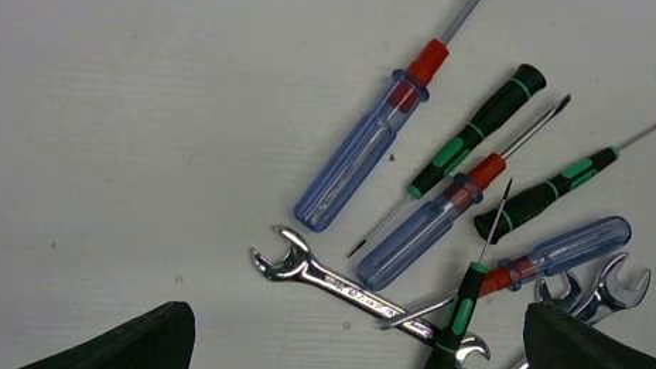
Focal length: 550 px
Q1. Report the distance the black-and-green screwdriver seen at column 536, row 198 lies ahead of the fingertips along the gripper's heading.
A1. Approx. 5.5 in

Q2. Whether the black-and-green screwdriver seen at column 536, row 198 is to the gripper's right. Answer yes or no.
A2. Yes

